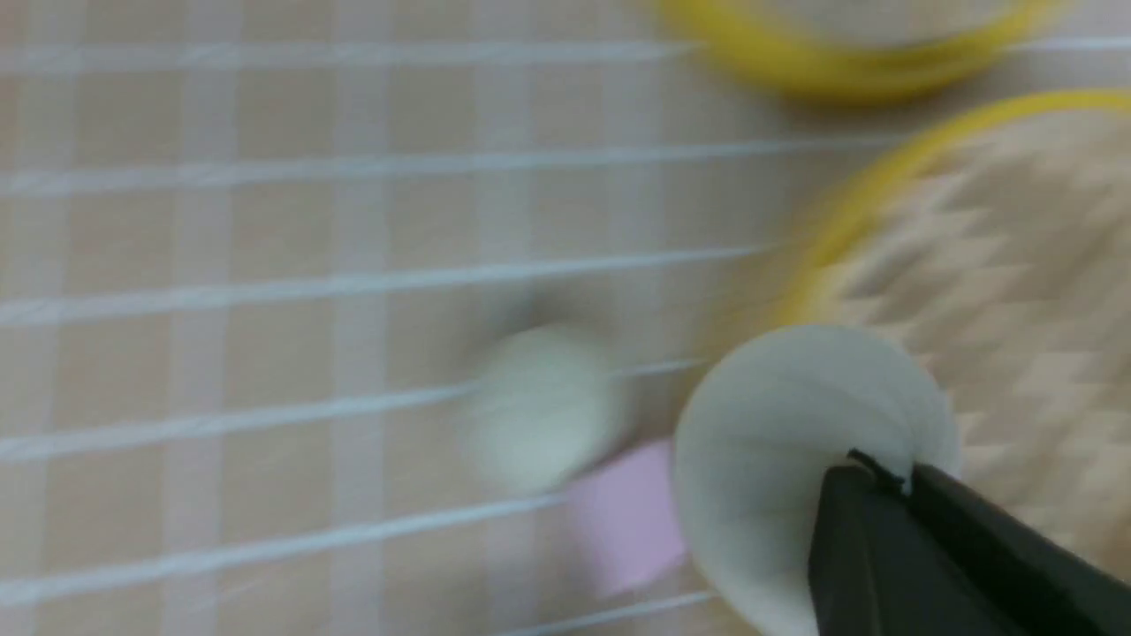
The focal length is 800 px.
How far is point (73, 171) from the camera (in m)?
0.252
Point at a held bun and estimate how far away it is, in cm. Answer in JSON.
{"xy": [778, 434], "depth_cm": 11.9}
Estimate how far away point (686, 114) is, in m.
0.300
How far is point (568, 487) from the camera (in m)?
0.240
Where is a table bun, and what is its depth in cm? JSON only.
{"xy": [543, 407], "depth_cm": 23.4}
